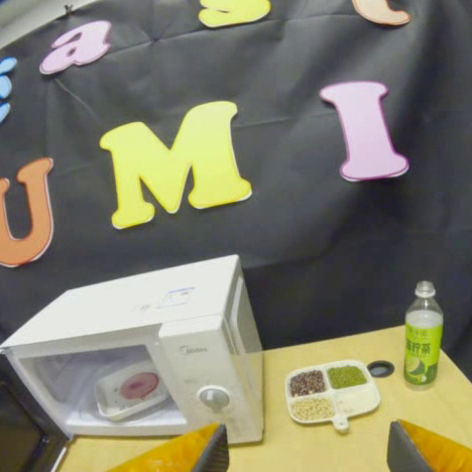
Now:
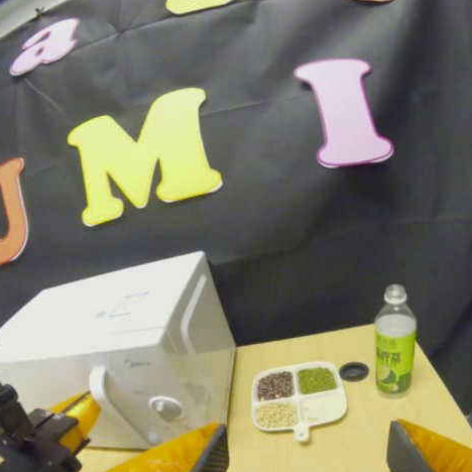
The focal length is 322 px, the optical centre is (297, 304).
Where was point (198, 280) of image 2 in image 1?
[237, 280]
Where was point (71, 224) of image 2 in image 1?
[98, 226]
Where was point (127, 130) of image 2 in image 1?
[161, 138]
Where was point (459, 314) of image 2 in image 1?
[467, 320]
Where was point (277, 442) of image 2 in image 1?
[315, 433]
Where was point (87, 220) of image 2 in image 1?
[116, 223]
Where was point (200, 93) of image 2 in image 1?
[232, 106]
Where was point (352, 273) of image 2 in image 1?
[369, 281]
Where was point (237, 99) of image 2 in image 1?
[266, 114]
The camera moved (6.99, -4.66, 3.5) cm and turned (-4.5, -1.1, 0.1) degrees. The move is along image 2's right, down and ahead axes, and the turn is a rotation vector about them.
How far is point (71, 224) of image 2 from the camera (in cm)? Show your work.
Same point in image 1: (98, 226)
Lens distortion: too large to triangulate
Depth by eye ~ 58.9 cm
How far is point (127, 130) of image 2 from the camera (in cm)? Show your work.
Same point in image 1: (161, 138)
Lens distortion: too large to triangulate
Depth by eye ~ 53.4 cm
